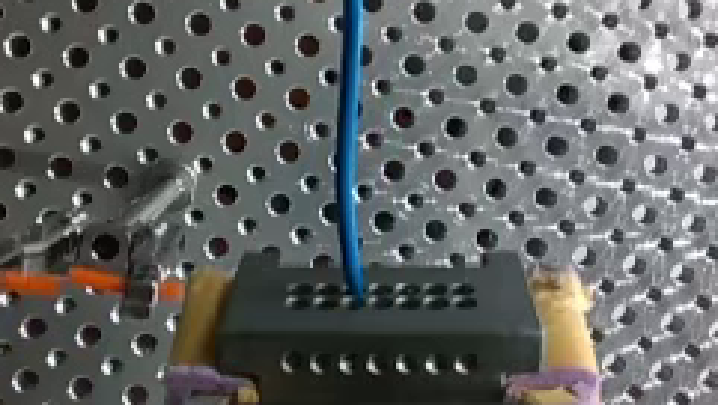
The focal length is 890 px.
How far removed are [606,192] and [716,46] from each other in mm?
71

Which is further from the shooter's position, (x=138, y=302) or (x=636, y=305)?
(x=636, y=305)

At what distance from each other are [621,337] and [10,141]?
9.34 inches

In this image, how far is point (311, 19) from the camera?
323 mm

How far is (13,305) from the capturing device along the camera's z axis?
33.1 centimetres

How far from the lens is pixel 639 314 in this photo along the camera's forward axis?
343 mm

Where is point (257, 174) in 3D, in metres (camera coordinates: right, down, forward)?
(-0.038, -0.011, 0.338)

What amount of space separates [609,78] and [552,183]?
4.5cm

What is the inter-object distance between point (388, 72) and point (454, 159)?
0.040 meters

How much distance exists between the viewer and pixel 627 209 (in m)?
0.336

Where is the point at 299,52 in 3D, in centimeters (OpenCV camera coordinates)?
(-2.2, -5.5, 32.7)

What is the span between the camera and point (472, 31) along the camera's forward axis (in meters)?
0.335

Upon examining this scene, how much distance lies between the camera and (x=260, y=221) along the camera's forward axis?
1.087 ft

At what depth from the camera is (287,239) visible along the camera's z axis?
331mm

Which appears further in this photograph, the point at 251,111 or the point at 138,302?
the point at 251,111

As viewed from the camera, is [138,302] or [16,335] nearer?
[138,302]

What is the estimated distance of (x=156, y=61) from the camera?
0.322m

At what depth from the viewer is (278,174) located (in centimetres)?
33.1

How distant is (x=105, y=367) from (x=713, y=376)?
0.232m

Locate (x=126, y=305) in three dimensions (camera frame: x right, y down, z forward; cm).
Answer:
(-4.3, 1.9, 16.8)

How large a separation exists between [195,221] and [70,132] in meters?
0.055
